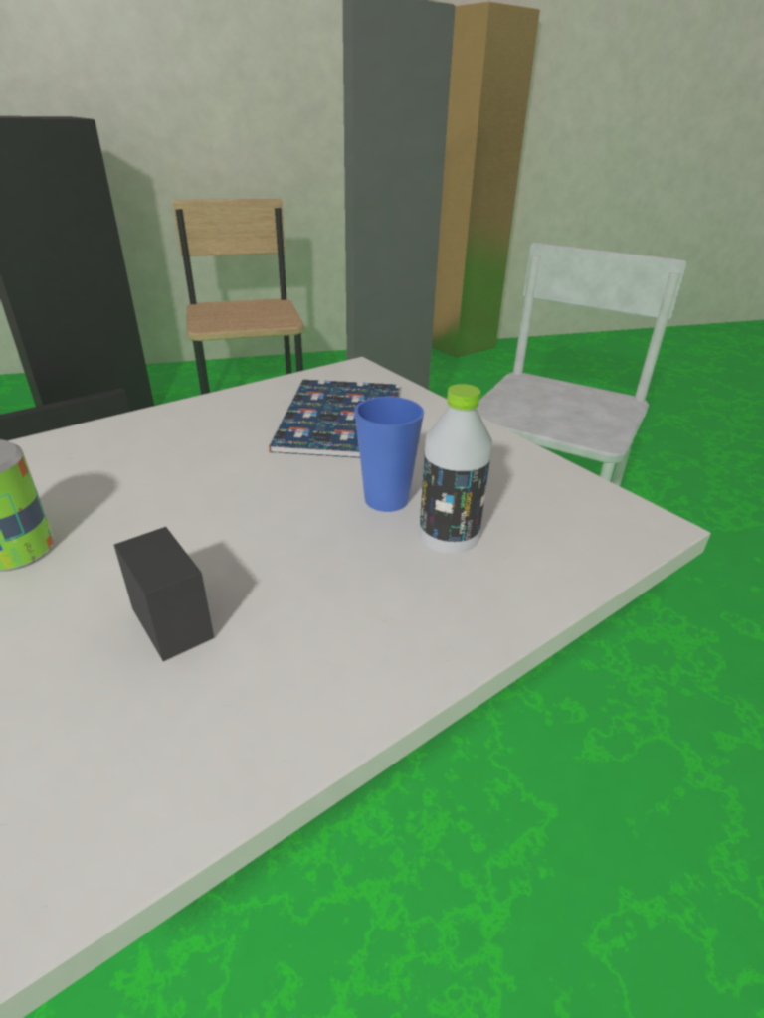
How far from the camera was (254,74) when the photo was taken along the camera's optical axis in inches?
103.40

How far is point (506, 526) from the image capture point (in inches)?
26.17

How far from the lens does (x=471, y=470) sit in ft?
1.863

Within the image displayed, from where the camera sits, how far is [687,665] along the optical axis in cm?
152.9

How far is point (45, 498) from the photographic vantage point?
27.19 inches

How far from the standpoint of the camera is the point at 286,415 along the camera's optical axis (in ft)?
2.839

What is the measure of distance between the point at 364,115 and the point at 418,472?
4.612ft

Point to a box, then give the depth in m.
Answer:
[165, 592], 0.462 m

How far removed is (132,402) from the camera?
101.69 inches

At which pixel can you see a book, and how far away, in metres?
[325, 418], 0.860 metres

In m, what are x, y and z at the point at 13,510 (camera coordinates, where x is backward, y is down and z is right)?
(-0.557, 0.001, -0.344)

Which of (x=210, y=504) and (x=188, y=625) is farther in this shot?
(x=210, y=504)

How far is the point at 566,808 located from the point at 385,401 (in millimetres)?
980

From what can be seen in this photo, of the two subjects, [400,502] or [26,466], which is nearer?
[26,466]

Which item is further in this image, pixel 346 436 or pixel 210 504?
pixel 346 436

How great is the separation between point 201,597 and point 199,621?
2.4 centimetres

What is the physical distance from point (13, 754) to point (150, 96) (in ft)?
9.834

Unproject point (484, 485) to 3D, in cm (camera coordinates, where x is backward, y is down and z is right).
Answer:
(-59.4, -2.3, 10.2)

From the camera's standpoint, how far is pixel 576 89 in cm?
300.6
